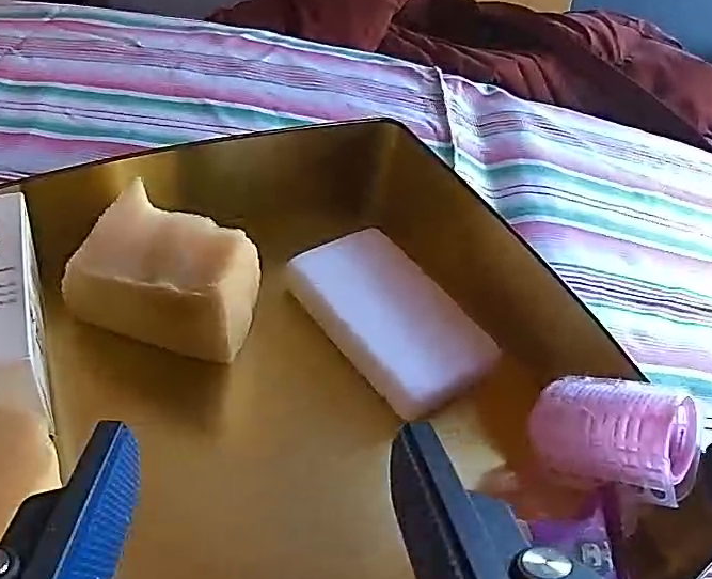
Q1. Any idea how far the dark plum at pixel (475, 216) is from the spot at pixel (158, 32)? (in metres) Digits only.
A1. No dark plum in this image.

Q2. Point to the white bar.
A2. (390, 333)

Q3. How distant is the pink hair roller at pixel (619, 435) from the spot at pixel (600, 51)? (in metres) Digits only.
A3. 0.534

Q4. Quick check: how far is the spot at pixel (601, 456) from the spot at pixel (396, 143)? (in metres) Digits only.
A4. 0.201

